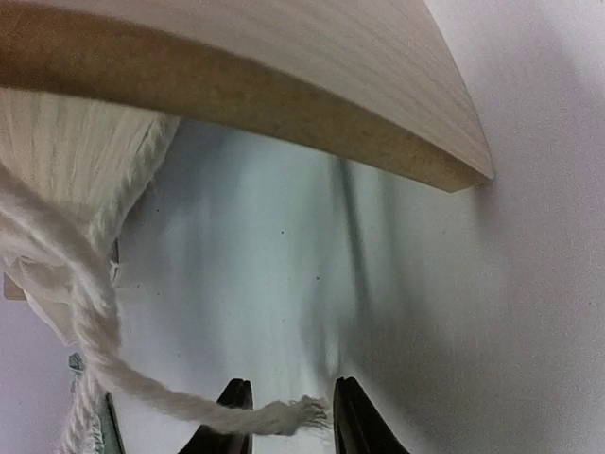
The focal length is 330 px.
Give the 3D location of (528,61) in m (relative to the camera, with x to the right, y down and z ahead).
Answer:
(0.065, -0.046, 0.066)

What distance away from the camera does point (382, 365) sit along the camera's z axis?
0.094m

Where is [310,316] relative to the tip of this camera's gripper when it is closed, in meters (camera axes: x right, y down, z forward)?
(0.006, -0.019, 0.025)

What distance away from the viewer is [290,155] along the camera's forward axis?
0.133 metres

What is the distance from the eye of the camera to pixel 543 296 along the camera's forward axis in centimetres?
6.3

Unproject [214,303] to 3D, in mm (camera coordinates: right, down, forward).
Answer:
(-44, 41, 169)

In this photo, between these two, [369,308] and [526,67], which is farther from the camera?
[369,308]

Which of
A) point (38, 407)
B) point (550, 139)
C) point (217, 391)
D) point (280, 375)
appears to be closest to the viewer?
point (550, 139)

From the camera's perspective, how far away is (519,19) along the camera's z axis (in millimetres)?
66

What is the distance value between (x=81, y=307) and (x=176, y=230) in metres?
0.154

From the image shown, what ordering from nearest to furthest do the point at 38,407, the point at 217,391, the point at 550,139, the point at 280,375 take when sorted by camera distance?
1. the point at 550,139
2. the point at 280,375
3. the point at 217,391
4. the point at 38,407

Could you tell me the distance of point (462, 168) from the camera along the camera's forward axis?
6.4 centimetres

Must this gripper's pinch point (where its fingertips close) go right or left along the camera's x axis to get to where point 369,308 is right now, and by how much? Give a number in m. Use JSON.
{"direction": "right", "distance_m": 0.024}

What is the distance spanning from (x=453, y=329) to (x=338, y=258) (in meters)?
0.046

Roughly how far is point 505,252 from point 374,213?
0.043m

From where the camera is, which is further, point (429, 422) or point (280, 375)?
point (280, 375)

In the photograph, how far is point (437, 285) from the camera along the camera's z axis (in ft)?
0.277

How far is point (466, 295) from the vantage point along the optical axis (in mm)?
78

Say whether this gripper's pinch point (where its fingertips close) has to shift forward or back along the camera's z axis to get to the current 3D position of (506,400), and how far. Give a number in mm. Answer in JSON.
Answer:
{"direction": "back", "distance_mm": 28}

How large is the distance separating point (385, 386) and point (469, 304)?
0.038 m

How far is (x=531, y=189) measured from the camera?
67 mm

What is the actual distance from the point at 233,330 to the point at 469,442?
11.6cm

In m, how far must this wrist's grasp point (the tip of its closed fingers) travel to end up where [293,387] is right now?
0.030

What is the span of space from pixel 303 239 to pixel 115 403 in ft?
1.374

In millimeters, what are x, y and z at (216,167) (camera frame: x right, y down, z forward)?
(-45, -34, 179)

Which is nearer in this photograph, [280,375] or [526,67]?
[526,67]

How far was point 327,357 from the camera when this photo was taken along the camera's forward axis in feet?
0.362
